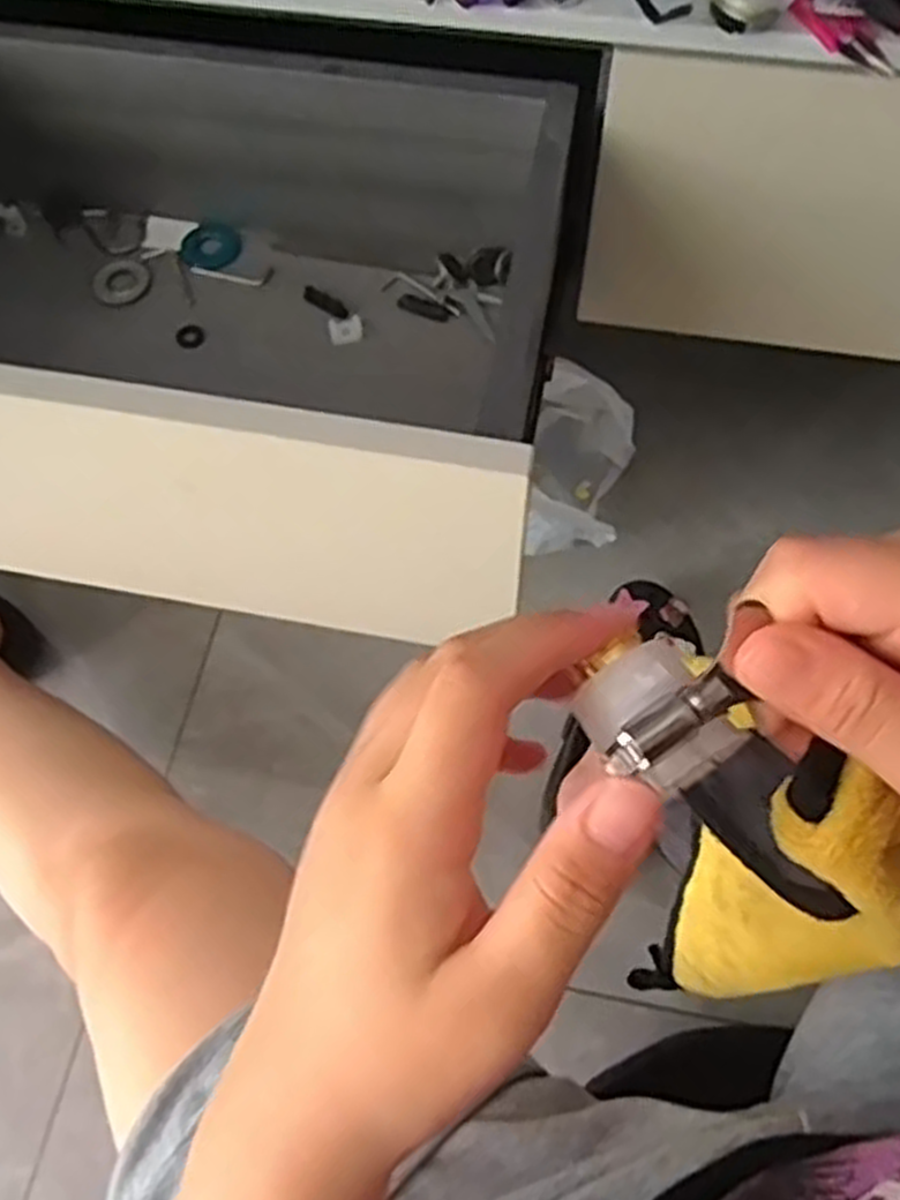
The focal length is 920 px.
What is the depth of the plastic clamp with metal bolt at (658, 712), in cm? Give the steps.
Edge pixels: (596, 653), (701, 781)
Actual span ≈ 3.7 cm
Span in the image = √((701 - 596)² + (781 - 653)²) = 166 px
Distance from the camera = focal length × actual span / span in the image = 920 × 3.7 / 166 = 20.5 cm
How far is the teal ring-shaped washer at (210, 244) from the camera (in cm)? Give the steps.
Edge pixels: (180, 247), (242, 247)
Actual span ≈ 4.8 cm
Span in the image = 242 - 180 = 62 px
Distance from the camera = focal length × actual span / span in the image = 920 × 4.8 / 62 = 71.2 cm
